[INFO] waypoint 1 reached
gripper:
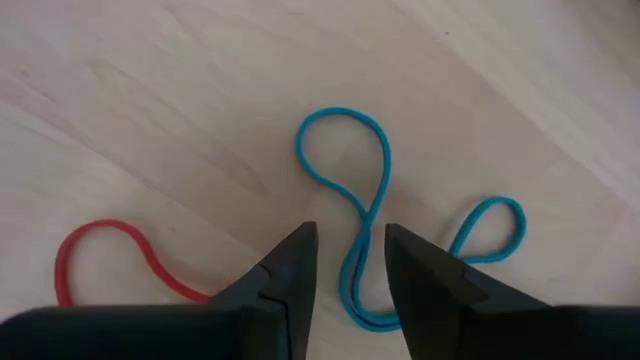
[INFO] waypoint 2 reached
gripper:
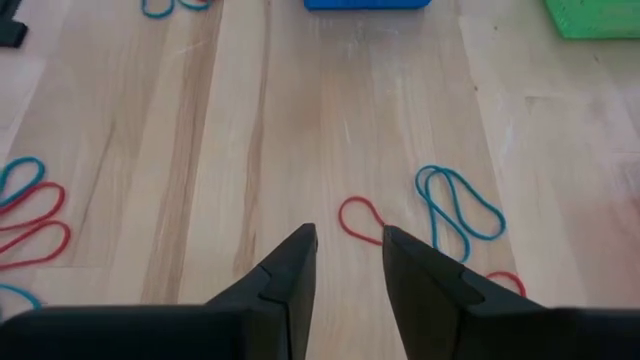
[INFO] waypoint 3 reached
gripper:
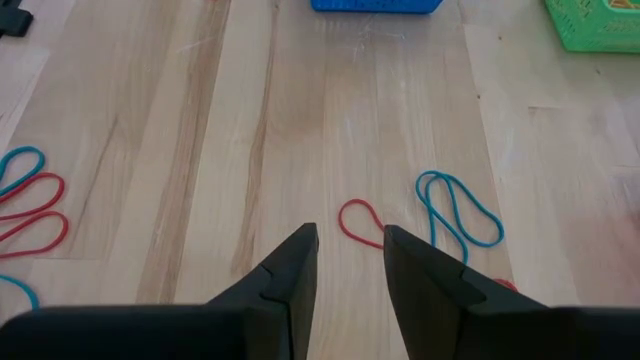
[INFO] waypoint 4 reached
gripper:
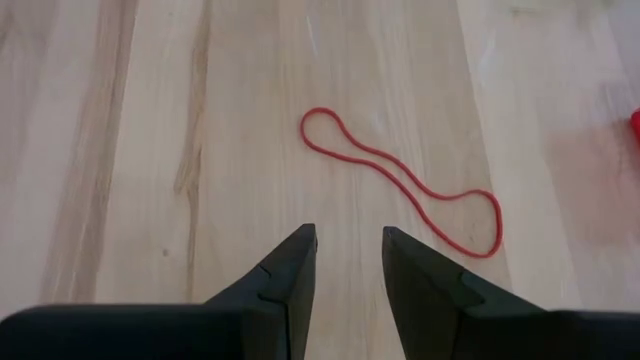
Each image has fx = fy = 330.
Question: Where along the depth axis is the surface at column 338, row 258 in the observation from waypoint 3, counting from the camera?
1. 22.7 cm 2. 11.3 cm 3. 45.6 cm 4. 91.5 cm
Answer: 1. 22.7 cm

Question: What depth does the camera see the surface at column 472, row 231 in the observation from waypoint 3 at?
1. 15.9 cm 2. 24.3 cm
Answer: 2. 24.3 cm

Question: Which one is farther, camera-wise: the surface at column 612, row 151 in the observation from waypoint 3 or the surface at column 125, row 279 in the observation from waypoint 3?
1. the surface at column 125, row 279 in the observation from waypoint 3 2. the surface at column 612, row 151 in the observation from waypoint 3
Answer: 2. the surface at column 612, row 151 in the observation from waypoint 3

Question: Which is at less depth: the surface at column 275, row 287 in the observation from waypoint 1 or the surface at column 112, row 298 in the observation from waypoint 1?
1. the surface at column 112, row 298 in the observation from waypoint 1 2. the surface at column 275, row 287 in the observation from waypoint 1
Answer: 2. the surface at column 275, row 287 in the observation from waypoint 1

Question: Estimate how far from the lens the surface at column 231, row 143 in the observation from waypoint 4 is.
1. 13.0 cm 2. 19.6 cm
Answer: 2. 19.6 cm

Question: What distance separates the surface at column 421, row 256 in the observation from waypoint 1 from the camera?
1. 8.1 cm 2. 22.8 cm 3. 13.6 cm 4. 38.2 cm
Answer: 1. 8.1 cm

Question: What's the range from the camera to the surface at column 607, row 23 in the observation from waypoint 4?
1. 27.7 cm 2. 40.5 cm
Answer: 1. 27.7 cm

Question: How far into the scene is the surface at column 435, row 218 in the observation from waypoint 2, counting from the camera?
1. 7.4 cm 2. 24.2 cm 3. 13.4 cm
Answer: 2. 24.2 cm

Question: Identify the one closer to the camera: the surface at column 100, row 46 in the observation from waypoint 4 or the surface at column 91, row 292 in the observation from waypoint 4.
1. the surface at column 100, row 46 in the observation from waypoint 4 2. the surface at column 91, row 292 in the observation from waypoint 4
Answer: 2. the surface at column 91, row 292 in the observation from waypoint 4

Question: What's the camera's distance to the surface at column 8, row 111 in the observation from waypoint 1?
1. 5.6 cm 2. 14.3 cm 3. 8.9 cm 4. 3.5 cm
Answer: 3. 8.9 cm

